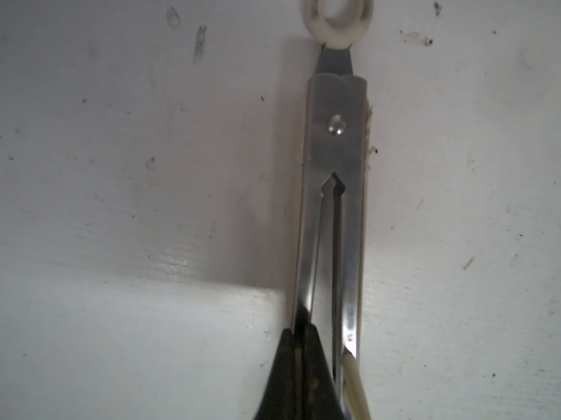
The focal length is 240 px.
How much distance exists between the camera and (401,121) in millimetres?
98

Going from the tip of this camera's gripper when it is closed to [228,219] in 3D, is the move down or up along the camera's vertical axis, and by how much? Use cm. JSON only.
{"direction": "up", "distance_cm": 4.5}

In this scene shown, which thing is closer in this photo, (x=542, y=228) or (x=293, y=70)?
(x=293, y=70)

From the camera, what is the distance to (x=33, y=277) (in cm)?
10.3

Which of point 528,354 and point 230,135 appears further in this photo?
point 528,354

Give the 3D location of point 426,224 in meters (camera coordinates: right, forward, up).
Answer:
(0.072, 0.113, -0.007)

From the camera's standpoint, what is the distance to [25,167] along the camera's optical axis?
0.300 ft

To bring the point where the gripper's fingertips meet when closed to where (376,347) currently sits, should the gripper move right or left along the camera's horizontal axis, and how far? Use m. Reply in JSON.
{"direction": "right", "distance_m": 0.049}

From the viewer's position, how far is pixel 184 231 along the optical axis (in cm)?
10.3

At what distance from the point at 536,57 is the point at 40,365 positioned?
25.6 centimetres

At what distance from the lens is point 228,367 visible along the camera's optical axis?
12.5 cm

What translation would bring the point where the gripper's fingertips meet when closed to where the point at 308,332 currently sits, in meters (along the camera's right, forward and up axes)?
(0.005, -0.007, 0.006)

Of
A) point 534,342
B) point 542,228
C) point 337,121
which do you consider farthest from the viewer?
point 534,342

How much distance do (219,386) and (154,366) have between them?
0.111ft

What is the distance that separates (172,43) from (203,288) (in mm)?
93

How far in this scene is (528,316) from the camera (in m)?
0.137

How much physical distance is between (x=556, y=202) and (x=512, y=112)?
2.27 inches

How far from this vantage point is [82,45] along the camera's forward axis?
8.3 centimetres

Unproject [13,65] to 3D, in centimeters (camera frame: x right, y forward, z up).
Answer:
(-8.9, 8.3, 4.5)

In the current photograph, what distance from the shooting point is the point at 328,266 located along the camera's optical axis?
11.4 centimetres

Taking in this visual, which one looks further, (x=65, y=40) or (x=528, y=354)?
(x=528, y=354)

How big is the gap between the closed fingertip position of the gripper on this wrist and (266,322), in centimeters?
2.7

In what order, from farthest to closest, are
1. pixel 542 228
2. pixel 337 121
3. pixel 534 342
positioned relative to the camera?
1. pixel 534 342
2. pixel 542 228
3. pixel 337 121

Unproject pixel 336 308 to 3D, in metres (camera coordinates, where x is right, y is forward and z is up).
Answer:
(0.022, 0.093, -0.036)

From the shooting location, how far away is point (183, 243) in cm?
10.5

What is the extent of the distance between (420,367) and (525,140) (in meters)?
0.128
